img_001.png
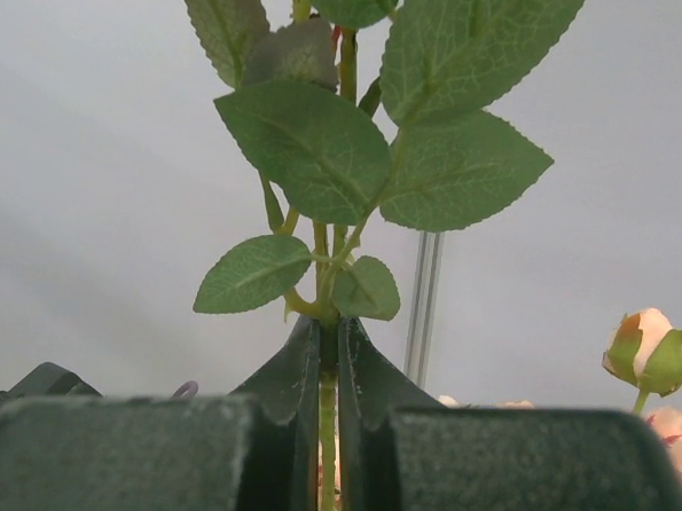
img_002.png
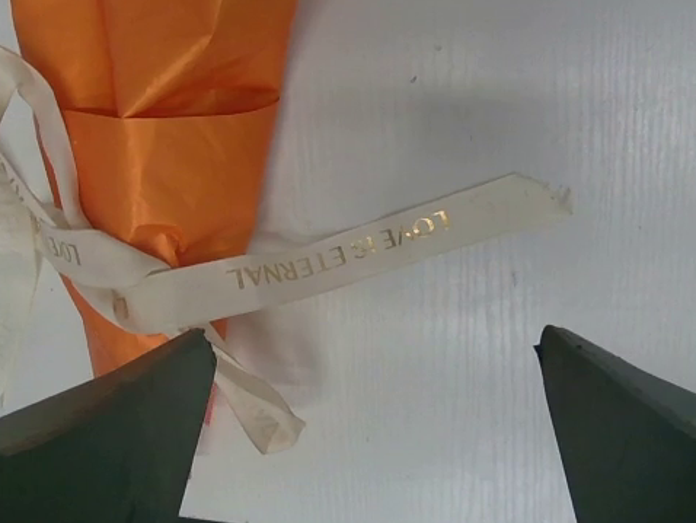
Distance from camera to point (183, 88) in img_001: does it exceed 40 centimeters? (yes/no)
yes

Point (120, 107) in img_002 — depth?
22.7 centimeters

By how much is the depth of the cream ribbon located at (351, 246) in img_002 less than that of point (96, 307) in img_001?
26.2 centimeters

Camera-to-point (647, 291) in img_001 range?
48.7 centimeters

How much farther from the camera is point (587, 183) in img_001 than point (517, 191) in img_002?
29.9 centimeters

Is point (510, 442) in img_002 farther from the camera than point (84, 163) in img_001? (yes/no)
no

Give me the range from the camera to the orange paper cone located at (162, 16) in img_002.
21.6 centimeters

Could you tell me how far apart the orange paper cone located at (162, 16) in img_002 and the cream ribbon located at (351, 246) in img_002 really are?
12.8 centimeters

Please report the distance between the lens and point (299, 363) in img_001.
9.7 centimeters

